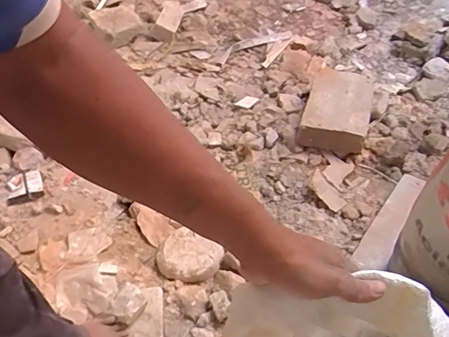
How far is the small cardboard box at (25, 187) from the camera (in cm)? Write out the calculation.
Edge pixels: (6, 200), (44, 190)
True span: about 11.7 cm
Apparent span = sqrt((44 - 6)^2 + (200 - 190)^2) = 39 px
Focal length: about 420 px
Distance from the camera = focal length * true span / apparent span = 420 * 11.7 / 39 = 126.0 cm
